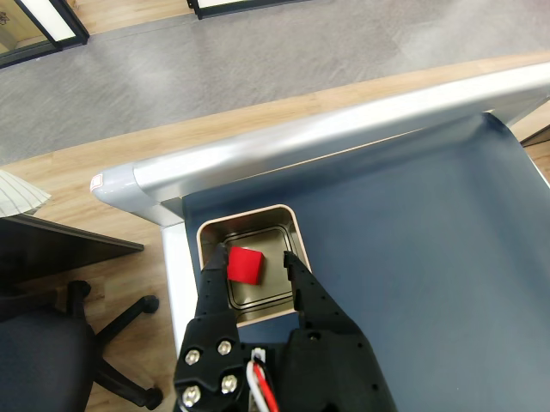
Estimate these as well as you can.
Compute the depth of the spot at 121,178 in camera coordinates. 7.6 inches
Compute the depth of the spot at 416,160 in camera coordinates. 11.2 inches
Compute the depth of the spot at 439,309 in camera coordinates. 8.5 inches
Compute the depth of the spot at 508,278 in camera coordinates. 8.9 inches
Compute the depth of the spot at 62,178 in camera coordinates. 39.8 inches
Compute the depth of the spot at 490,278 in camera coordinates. 8.9 inches
